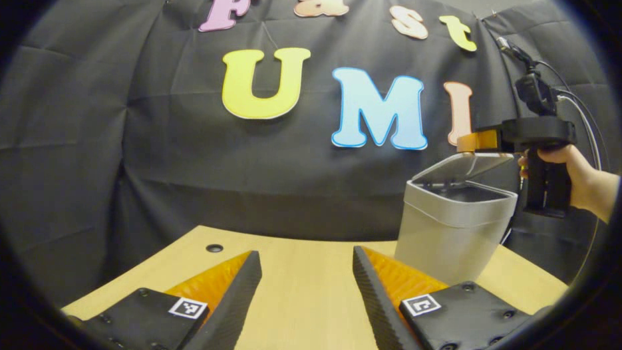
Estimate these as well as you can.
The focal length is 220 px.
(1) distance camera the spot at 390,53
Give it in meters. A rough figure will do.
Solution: 0.72 m
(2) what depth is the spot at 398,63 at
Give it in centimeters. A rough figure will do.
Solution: 73 cm
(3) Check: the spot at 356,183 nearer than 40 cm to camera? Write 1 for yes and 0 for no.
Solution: 0
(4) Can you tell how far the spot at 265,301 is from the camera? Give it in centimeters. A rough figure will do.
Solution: 40 cm
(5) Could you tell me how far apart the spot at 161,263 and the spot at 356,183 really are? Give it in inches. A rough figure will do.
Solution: 28 in
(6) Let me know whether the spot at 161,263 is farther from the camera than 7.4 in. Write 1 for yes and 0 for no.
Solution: 1
